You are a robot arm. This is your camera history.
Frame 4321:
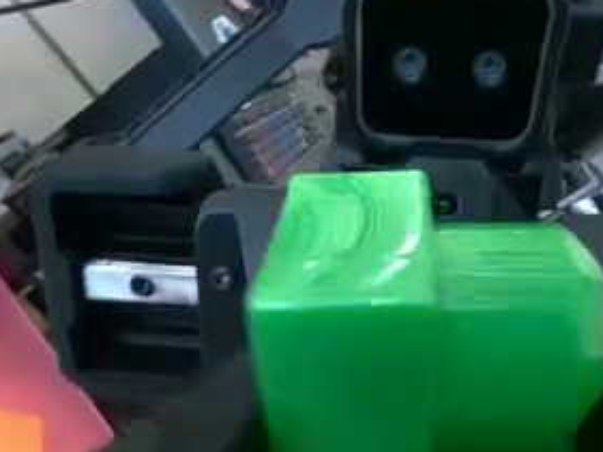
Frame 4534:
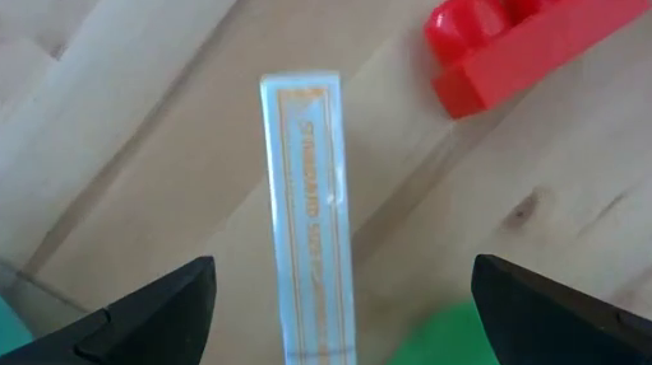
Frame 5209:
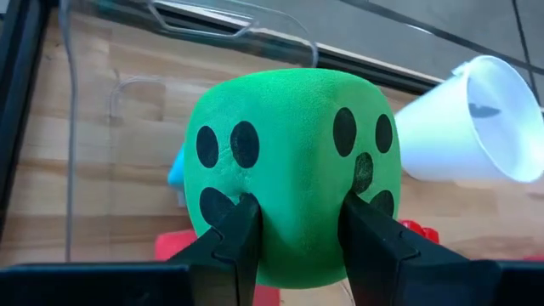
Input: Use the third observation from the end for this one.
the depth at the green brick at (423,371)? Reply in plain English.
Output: The green brick at (423,371) is at a depth of 7.3 centimeters.
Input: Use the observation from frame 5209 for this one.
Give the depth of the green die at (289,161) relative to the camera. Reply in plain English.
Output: The depth at the green die at (289,161) is 8.6 centimeters.
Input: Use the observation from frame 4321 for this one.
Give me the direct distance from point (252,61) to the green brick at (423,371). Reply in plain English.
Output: The distance of point (252,61) from the green brick at (423,371) is about 47.0 centimeters.
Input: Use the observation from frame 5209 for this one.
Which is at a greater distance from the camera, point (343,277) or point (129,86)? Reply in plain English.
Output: For point (343,277) versus point (129,86), the deeper object is point (129,86).
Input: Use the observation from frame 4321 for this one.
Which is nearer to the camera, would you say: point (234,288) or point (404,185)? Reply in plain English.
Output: Comparing point (234,288) with point (404,185), the nearer to the camera is point (404,185).
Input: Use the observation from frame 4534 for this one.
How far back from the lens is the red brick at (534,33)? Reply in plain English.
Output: The camera is separated from the red brick at (534,33) by 13.6 centimeters.
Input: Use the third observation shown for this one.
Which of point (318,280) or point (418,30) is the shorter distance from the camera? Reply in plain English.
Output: Between point (318,280) and point (418,30), the one more in the foreground is point (318,280).
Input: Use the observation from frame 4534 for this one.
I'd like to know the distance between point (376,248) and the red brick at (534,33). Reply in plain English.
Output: Measured in 3D, the distance from point (376,248) to the red brick at (534,33) is 9.6 centimeters.
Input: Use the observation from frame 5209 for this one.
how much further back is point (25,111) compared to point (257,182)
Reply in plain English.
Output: The difference in camera distance, point (25,111) minus point (257,182), is 12.9 centimeters.
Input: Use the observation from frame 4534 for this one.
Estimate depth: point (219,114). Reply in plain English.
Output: From the lens, point (219,114) is about 16.1 centimeters away.
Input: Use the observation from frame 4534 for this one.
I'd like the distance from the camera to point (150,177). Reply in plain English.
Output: The depth of point (150,177) is 16.2 centimeters.
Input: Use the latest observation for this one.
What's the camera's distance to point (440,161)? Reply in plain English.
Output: Point (440,161) sits 32.5 centimeters from the camera.
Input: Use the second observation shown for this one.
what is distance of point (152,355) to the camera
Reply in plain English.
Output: Along the camera's viewing axis, point (152,355) is 7.0 centimeters out.
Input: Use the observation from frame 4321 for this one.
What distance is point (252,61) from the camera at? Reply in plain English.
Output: Point (252,61) sits 52.0 centimeters from the camera.
